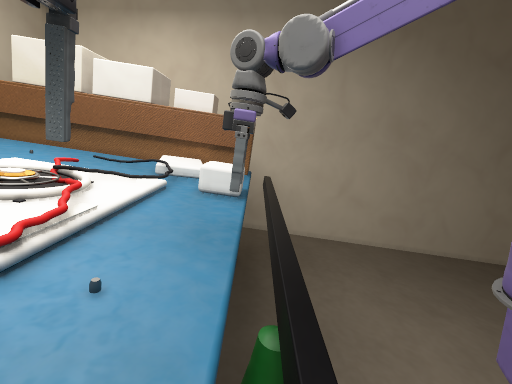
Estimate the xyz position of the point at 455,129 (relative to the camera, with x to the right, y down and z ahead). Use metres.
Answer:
(2.074, -0.650, 2.773)

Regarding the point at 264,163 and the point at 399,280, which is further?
the point at 264,163

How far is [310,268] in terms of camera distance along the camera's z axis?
2242 mm

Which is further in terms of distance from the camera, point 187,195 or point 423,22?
point 423,22

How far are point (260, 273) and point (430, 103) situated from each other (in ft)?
7.94

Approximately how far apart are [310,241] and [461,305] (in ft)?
4.37

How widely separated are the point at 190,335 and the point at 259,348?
0.23 m

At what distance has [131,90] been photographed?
5.610 feet

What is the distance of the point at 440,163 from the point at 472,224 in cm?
81.4

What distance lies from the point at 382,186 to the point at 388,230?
0.52 m

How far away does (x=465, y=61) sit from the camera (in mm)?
2643

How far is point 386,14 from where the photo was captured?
1.344 feet

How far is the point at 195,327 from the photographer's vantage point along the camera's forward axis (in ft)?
1.17

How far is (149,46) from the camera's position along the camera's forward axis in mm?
2634

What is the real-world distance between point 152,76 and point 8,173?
1.18 metres

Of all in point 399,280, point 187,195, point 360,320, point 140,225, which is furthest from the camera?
point 399,280

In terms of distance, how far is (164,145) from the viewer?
5.833 ft

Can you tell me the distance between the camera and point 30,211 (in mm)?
576

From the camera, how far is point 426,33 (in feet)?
8.51

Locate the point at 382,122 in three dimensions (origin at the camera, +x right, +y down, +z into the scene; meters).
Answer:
(1.310, -0.720, 2.764)

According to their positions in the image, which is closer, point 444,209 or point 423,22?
point 423,22

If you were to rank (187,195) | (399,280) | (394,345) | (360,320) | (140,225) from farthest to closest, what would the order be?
(399,280) → (360,320) → (394,345) → (187,195) → (140,225)

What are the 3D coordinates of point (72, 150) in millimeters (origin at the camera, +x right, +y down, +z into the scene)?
(-1182, -267, 1719)
